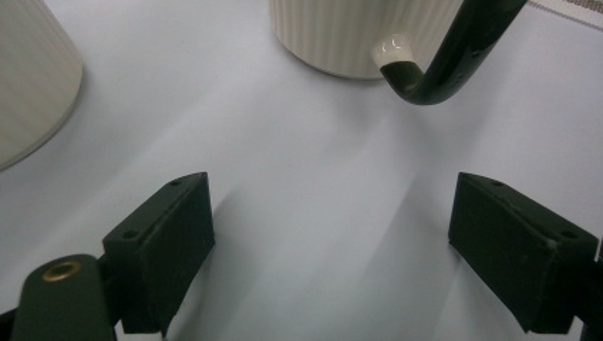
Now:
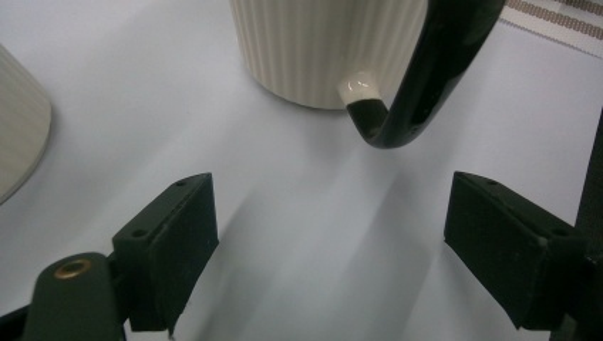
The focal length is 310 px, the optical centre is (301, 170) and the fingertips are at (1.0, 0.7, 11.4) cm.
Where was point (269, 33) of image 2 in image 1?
out of view
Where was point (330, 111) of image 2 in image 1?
[359, 81]
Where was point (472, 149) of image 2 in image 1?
[501, 130]
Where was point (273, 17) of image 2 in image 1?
out of view
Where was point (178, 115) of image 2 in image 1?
[203, 81]
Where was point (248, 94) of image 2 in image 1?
[275, 62]
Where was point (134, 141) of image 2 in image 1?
[159, 104]
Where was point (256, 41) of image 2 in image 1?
[292, 2]
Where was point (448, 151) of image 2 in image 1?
[476, 130]
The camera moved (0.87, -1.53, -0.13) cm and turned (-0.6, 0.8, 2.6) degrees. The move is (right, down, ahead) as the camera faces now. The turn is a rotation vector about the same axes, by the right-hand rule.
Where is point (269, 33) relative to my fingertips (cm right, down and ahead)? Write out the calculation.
Same point in image 1: out of view, so can't triangulate
Depth by eye ≈ 10.8 cm
Right of the camera = (x - centre x) · depth / focal length = (269 - 301) · 10.8 / 310 = -1.1 cm
Down from the camera = (y - centre y) · depth / focal length = (33 - 170) · 10.8 / 310 = -4.8 cm
From the fingertips = (right, down, depth) - fingertips = (-1.1, -4.8, 10.8) - (1.0, 0.7, 11.4) = (-2.1, -5.5, -0.6) cm
Between the fingers? no
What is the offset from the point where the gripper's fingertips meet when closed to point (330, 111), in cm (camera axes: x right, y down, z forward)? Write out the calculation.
Same point in image 1: (359, 81)
Lens distortion: small
Corrected for the turn = (359, 81) rotated by (0.6, -0.8, -2.6) degrees = (351, 75)
Shift in y = 75 - 111 = -36 px
Pixels from centre = 75 - 170 = -95 px
Depth = (focal length · move down - pixels from centre · move ahead) / shift = (310 · (-1.53) - (-95) · (-0.13)) / (-36) = (-474.3 - 12.35) / (-36) = -486.65 / (-36) = 13.5 cm
Right of the camera = (x - centre x) · depth / focal length = (330 - 301) · 13.5 / 310 = 1.3 cm
Down from the camera = (y - centre y) · depth / focal length = (111 - 170) · 13.5 / 310 = -2.6 cm
From the fingertips = (right, down, depth) - fingertips = (1.3, -2.6, 13.5) - (1.0, 0.7, 11.4) = (0.3, -3.3, 2.1) cm
Between the fingers? no
